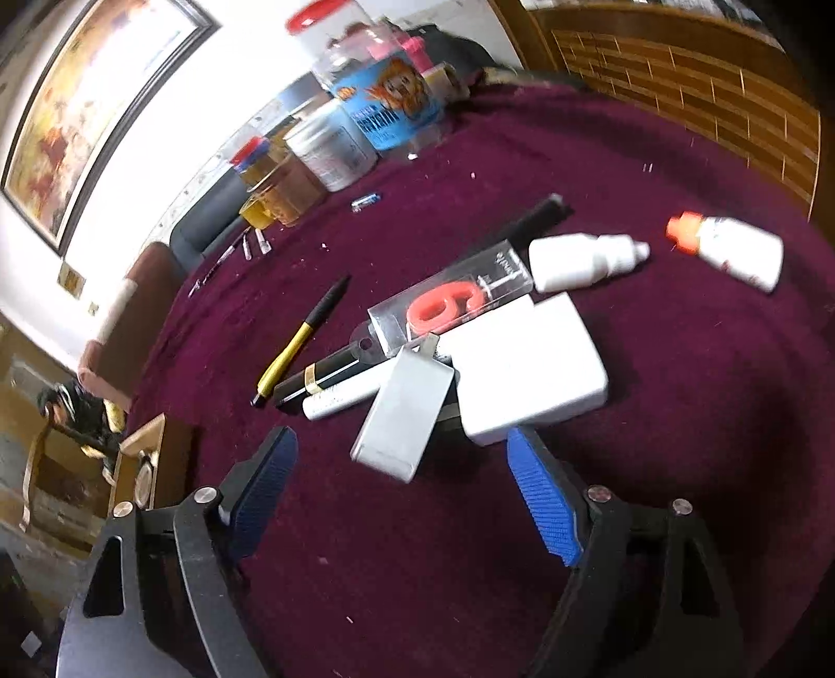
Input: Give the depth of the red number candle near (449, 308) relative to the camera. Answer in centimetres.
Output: 16.5cm
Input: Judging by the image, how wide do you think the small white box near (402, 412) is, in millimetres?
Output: 25mm
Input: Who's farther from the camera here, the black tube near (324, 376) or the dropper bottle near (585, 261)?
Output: the black tube
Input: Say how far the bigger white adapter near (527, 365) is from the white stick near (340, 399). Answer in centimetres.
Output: 10.5cm
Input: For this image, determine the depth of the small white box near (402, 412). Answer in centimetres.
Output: 11.8cm
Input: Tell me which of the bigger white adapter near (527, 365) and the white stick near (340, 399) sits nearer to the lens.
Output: the bigger white adapter
